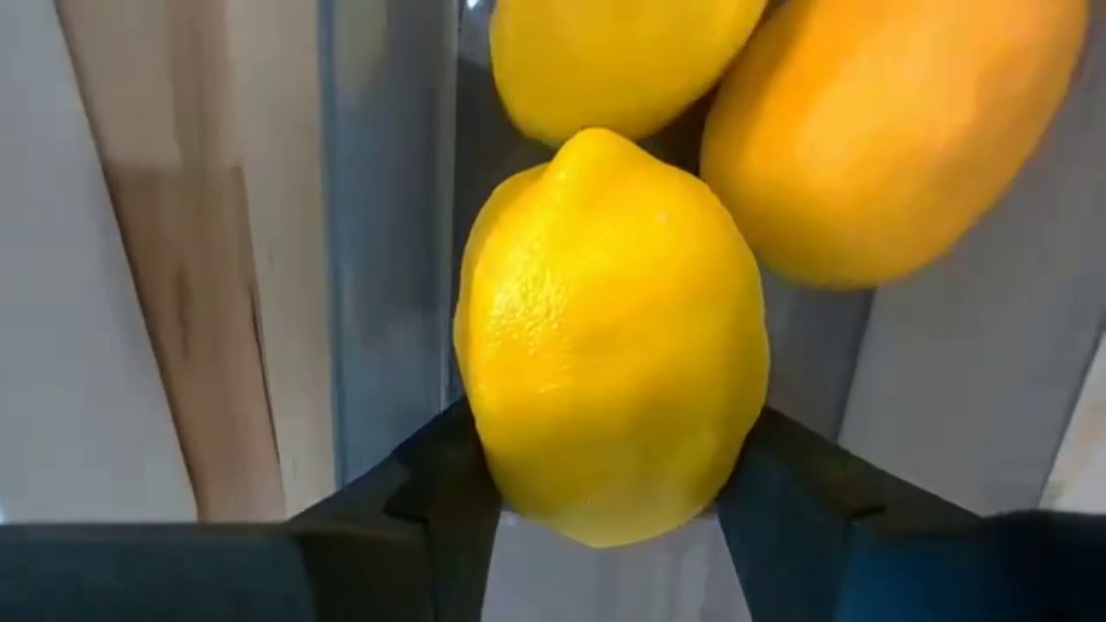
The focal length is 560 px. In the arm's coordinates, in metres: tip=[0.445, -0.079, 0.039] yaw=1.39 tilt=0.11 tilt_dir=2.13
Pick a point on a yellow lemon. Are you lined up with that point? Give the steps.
Yellow lemon: at (609, 329)
Going straight down, the gripper lands at: (608, 413)
Error right in the picture ≈ -0.006 m
Error up in the picture ≈ 0.025 m
Picture right, in the arm's axes = (cos(yaw), sin(yaw)) = (cos(1.39), sin(1.39)) = (0.180, 0.984)
Picture up, in the arm's axes = (-sin(yaw), cos(yaw)) = (-0.984, 0.180)
Move = error right × picture right + error up × picture up = -0.006 × (0.180, 0.984) + 0.025 × (-0.984, 0.180) = (-0.026, -0.001) m
Goal = tip + move = (0.445, -0.079) + (-0.026, -0.001) = (0.419, -0.080) m
Length of the move = √((-0.026)² + (-0.001)²) = 0.026 m
Lined up (within 0.02 m)? 0.026 ≥ 0.02, so no
